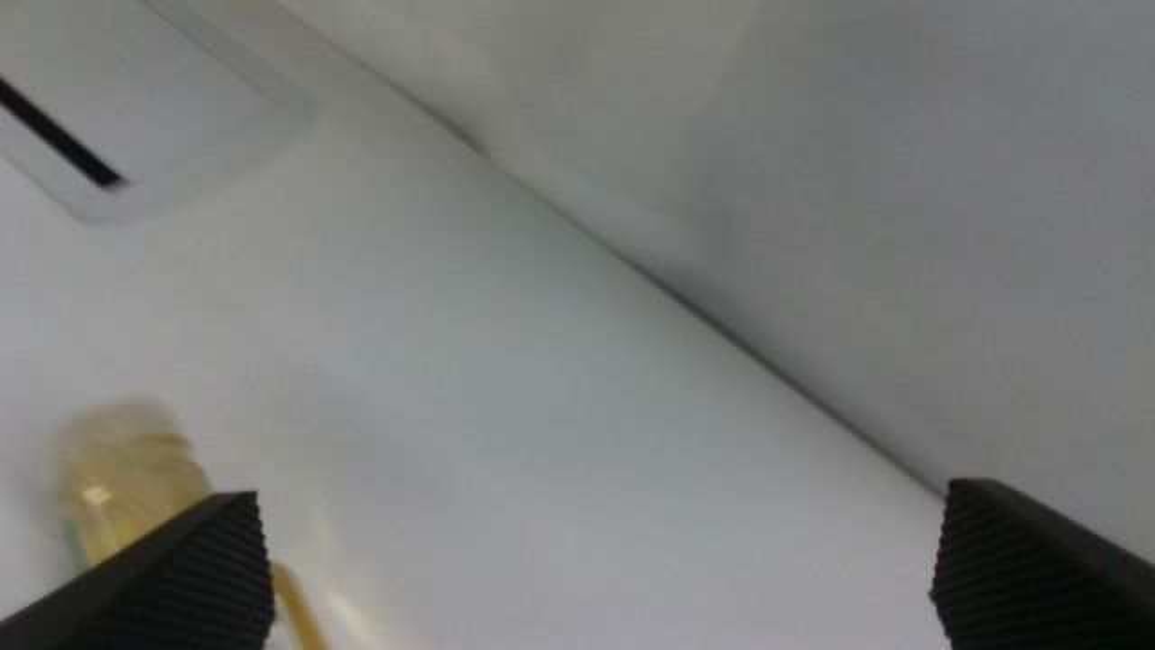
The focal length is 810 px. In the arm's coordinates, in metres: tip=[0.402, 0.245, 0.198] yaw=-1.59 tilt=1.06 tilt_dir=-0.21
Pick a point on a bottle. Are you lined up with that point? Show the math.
Bottle: at (123, 479)
Spot straight below the gripper: below the picture
Offset right in the picture ≈ -0.110 m
Offset up in the picture ≈ 0.087 m
Picture right, in the arm's axes = (cos(yaw), sin(yaw)) = (cos(-1.59), sin(-1.59)) = (-0.019, -1.000)
Picture up, in the arm's axes = (-sin(yaw), cos(yaw)) = (1.000, -0.019)
Move = offset right × picture right + offset up × picture up = -0.110 × (-0.019, -1.000) + 0.087 × (1.000, -0.019) = (0.089, 0.108) m
Goal = tip + move = (0.402, 0.245) + (0.089, 0.108) = (0.491, 0.353) m
Length of the move = √(0.089² + 0.108²) = 0.140 m
Lined up (within 0.02 m)? 0.140 ≥ 0.02, so no
